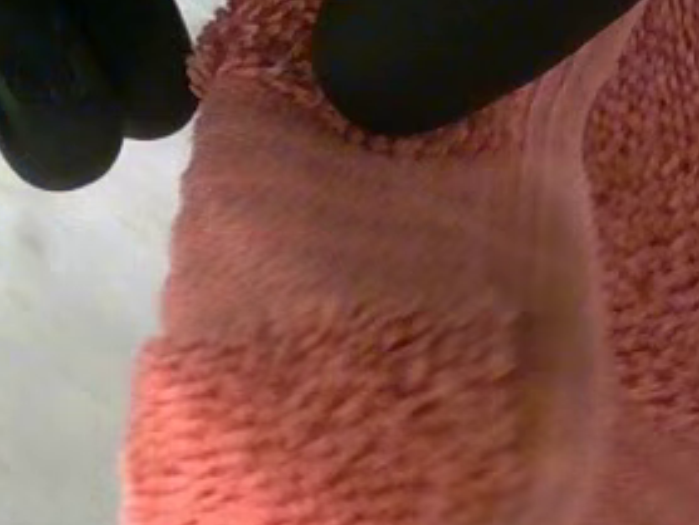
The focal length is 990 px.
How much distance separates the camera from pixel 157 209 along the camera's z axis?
0.58 meters

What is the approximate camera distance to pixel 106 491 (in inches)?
20.82

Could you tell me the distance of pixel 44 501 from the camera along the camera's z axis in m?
0.53

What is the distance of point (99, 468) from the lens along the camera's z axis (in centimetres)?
53.5

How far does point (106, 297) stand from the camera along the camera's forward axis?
567mm
